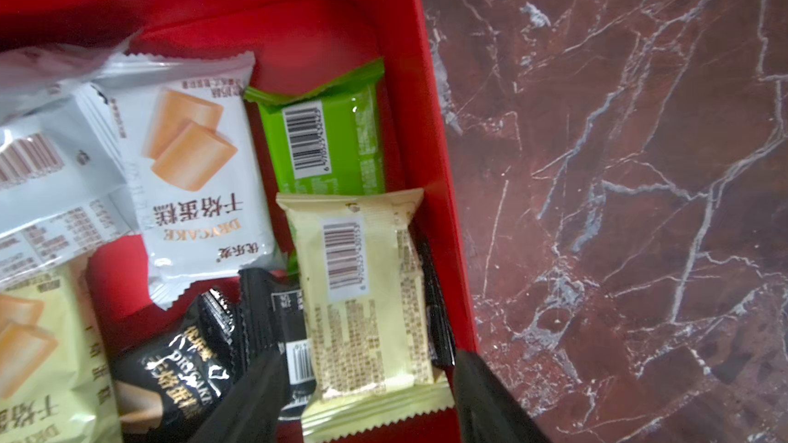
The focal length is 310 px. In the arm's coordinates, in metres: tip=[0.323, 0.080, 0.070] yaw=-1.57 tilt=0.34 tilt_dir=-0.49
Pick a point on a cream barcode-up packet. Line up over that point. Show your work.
Cream barcode-up packet: at (363, 291)
Where the gripper would land: (364, 344)
Gap right in the picture ≈ 0.000 m
Gap up in the picture ≈ 0.016 m
Picture right, in the arm's axes = (cos(yaw), sin(yaw)) = (cos(-1.57), sin(-1.57)) = (0.001, -1.000)
Picture up, in the arm's axes = (-sin(yaw), cos(yaw)) = (1.000, 0.001)
Move = gap right * picture right + gap up * picture up = 0.000 * (0.001, -1.000) + 0.016 * (1.000, 0.001) = (0.016, 0.000) m
Target = tip + move = (0.323, 0.080) + (0.016, 0.000) = (0.339, 0.080) m
Length of the move = sqrt(0.016^2 + 0.000^2) = 0.016 m
Lined up before the move (within 0.02 m)? 0.016 < 0.02, so yes
